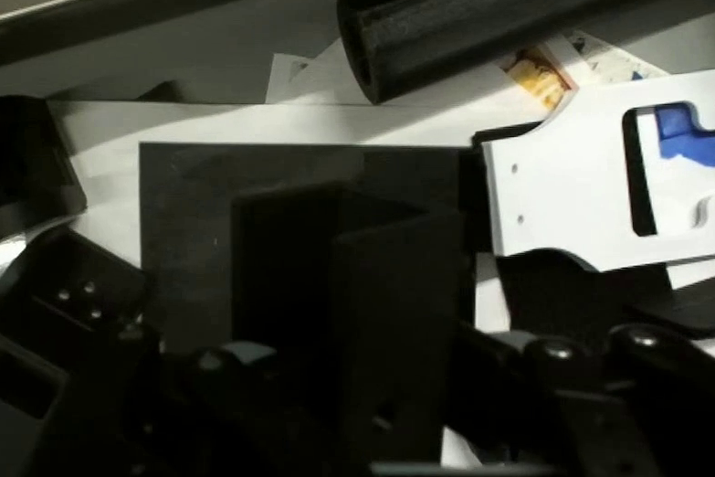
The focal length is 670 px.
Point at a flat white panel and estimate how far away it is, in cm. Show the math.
Pixel: (555, 196)
Edges: (646, 77), (669, 265)
Size in pixels = sqrt((669 - 646)^2 + (265 - 77)^2) = 189 px
Actual size ≈ 7.2 cm
Distance from the camera = focal length * actual size / size in pixels = 670 * 7.2 / 189 = 25.5 cm
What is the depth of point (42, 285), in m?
0.250
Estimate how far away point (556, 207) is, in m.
0.245
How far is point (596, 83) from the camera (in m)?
0.261
